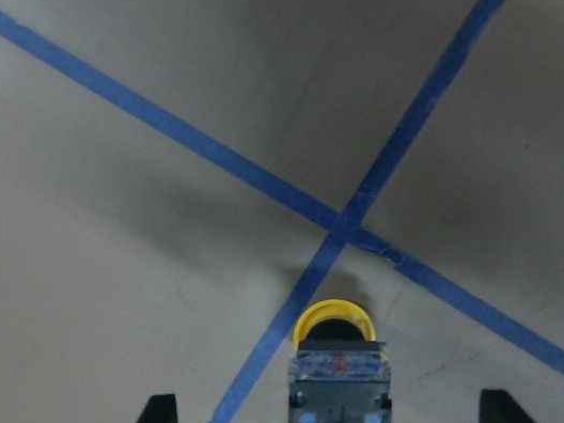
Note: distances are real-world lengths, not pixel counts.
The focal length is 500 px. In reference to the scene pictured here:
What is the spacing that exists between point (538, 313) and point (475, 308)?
29 mm

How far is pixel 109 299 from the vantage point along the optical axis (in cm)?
24.8

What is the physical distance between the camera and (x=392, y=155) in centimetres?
22.9

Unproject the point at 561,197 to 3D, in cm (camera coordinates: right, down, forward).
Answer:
(12.8, -0.7, 22.6)

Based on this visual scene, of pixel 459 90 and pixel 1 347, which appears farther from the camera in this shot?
pixel 1 347

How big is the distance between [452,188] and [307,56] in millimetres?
90

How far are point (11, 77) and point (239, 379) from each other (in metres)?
0.184

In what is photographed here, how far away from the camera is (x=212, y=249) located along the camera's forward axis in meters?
0.241

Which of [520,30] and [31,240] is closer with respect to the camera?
[520,30]

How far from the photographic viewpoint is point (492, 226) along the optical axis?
0.753 feet

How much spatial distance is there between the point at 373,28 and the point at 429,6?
26 mm

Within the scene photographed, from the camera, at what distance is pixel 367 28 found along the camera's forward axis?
0.738ft

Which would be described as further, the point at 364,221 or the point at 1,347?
the point at 1,347

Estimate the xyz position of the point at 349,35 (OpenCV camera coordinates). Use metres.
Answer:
(0.031, -0.079, 0.226)

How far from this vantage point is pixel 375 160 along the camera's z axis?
23.0cm

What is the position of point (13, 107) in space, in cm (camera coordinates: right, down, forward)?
(-13.0, -5.0, 24.1)

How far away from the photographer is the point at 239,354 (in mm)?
246

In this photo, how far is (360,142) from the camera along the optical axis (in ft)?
0.755

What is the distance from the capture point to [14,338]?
0.833ft

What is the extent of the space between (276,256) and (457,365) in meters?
0.103

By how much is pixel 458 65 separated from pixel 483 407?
0.490 ft
